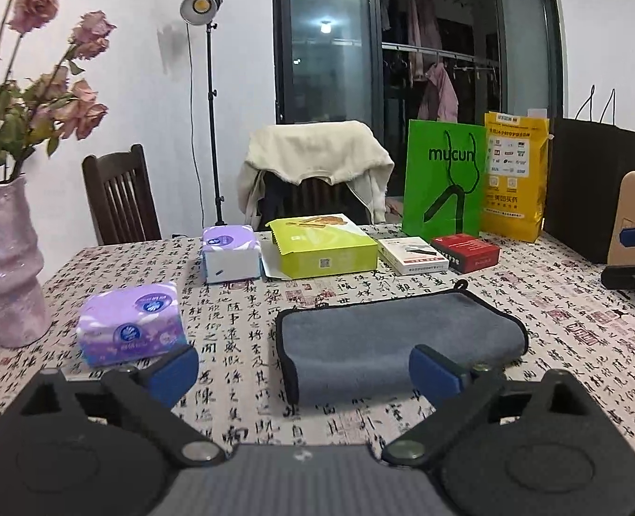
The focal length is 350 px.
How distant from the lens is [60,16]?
0.538 metres

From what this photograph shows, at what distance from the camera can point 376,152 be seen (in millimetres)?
1551

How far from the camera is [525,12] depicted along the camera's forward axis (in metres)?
1.995

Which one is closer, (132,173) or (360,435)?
(360,435)

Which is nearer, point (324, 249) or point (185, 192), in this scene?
point (324, 249)

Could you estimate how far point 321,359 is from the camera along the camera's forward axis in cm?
35.7

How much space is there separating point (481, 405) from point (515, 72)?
3022 mm

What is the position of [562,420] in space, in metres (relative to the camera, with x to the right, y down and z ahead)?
(0.055, 0.036, 0.057)

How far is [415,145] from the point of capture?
2.434ft

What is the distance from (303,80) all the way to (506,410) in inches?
91.19

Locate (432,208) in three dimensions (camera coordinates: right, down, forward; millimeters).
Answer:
(261, -111, 762)

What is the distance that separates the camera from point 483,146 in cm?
72.4

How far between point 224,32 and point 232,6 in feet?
0.626

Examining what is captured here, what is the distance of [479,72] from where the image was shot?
290.1 centimetres

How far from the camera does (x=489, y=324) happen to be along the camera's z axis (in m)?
0.402

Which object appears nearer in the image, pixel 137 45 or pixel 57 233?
pixel 57 233

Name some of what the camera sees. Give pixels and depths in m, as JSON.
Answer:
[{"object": "tissue pack", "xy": [133, 323], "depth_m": 0.368}, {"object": "green box", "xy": [324, 247], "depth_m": 0.612}, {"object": "grey towel", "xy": [397, 349], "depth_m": 0.371}, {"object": "calligraphy-print tablecloth", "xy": [237, 325], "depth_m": 0.479}]

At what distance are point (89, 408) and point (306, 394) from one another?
0.268m
